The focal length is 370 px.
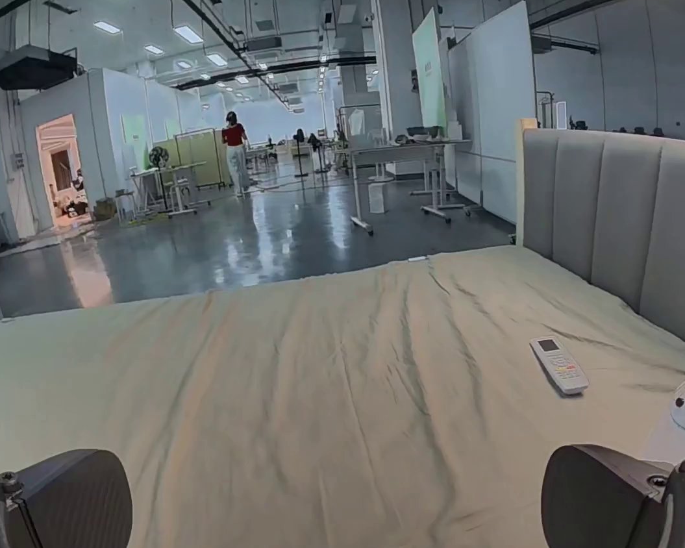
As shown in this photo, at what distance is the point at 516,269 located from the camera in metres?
0.88

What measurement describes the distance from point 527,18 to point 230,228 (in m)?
3.51

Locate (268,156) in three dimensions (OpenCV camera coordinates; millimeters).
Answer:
(-1367, -2172, 6530)

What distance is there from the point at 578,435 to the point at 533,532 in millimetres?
158

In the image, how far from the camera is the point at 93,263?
11.436 ft

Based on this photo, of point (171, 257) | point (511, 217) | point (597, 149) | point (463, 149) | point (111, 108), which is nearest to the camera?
point (597, 149)

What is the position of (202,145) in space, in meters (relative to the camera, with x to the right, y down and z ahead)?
(-2.565, -2.378, 6.227)

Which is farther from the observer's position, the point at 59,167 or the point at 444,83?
the point at 59,167

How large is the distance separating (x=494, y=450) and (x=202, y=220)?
15.755 ft

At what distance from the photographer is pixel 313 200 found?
193.13 inches

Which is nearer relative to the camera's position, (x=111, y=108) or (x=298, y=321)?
(x=298, y=321)

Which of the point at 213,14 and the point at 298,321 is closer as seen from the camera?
the point at 298,321

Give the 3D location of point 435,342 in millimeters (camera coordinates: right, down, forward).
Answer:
(166, 122, 637)

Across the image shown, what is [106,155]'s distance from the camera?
567.0cm

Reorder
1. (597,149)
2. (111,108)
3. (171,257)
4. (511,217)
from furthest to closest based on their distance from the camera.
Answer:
(111,108)
(171,257)
(511,217)
(597,149)

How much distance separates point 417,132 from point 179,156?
4774mm

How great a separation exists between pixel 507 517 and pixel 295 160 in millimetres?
6719

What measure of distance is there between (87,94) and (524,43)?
701.5 centimetres

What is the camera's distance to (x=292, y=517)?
34.3cm

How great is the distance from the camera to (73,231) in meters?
5.34

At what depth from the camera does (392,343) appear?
652 mm

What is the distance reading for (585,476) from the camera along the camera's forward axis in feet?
0.22

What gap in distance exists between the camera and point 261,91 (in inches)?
244.06
